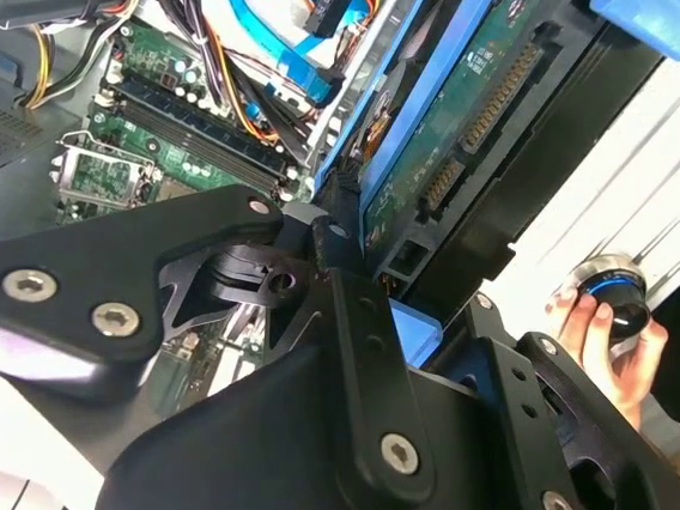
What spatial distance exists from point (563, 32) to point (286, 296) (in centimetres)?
7.7

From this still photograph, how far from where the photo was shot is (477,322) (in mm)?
110

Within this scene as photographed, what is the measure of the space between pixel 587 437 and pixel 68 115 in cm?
41.4

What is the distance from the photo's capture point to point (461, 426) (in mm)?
81

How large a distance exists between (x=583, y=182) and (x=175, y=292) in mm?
397

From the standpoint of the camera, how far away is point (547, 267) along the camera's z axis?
17.57 inches

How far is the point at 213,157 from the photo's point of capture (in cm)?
37.0

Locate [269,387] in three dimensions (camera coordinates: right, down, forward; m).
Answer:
(-0.010, 0.020, 0.071)

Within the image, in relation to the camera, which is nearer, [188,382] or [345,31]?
[345,31]

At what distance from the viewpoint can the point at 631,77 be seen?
88 millimetres

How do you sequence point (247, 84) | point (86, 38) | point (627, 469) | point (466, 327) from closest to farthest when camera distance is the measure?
1. point (627, 469)
2. point (466, 327)
3. point (247, 84)
4. point (86, 38)

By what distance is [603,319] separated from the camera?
395 mm

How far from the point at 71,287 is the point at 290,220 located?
5.7 centimetres

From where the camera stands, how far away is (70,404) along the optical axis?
63 mm

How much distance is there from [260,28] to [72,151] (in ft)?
0.805

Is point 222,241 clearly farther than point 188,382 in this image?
No

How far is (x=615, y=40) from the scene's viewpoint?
0.280ft

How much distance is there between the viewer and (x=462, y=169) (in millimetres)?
105

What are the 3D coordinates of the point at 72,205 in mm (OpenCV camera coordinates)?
(-226, -42, 403)

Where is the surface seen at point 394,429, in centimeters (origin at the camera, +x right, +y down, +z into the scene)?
(0.8, 2.4, 6.6)

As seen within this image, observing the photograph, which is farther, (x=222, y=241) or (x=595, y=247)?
(x=595, y=247)

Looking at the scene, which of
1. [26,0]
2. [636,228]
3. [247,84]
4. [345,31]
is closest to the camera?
[26,0]
